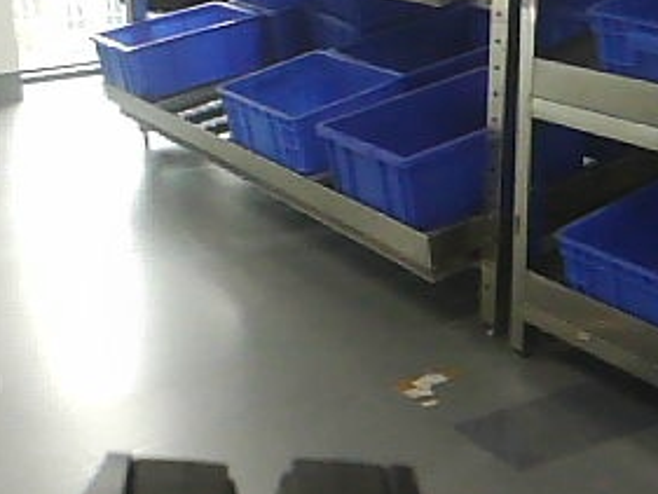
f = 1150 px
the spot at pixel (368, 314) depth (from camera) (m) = 2.40
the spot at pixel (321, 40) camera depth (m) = 3.32
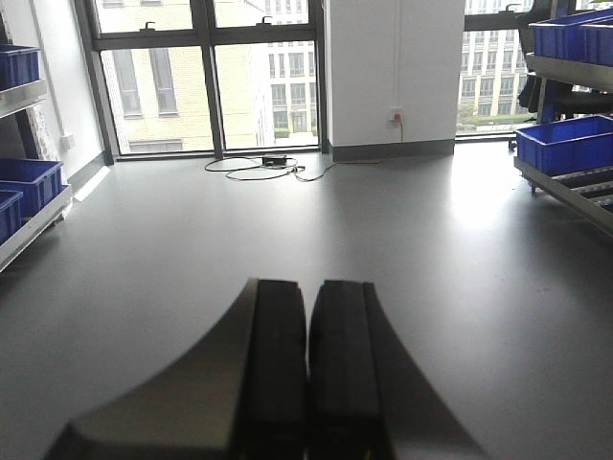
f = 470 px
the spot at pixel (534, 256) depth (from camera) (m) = 1.95
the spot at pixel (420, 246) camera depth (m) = 2.09
